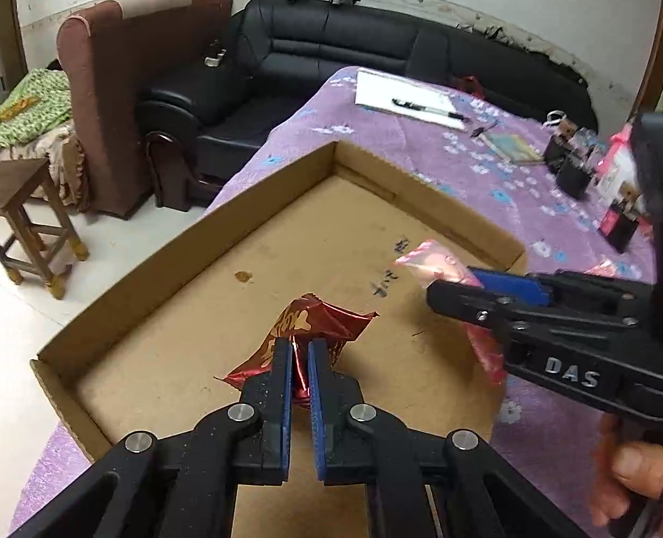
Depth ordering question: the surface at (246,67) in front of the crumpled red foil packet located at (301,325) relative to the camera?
no
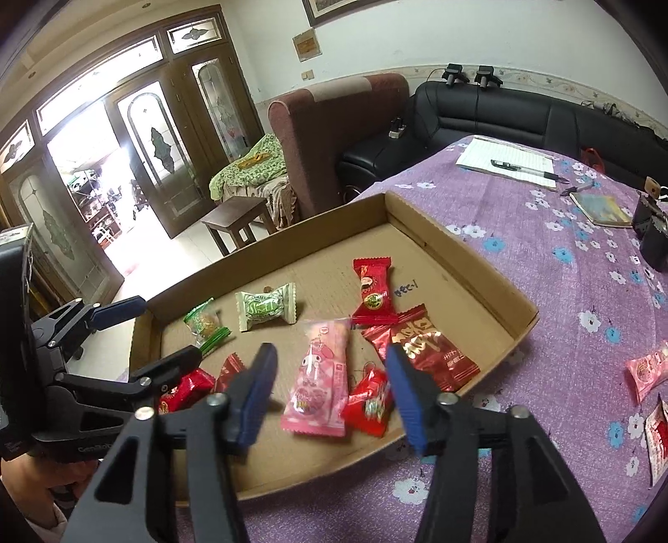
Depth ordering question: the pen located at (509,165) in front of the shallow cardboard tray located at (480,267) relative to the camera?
no
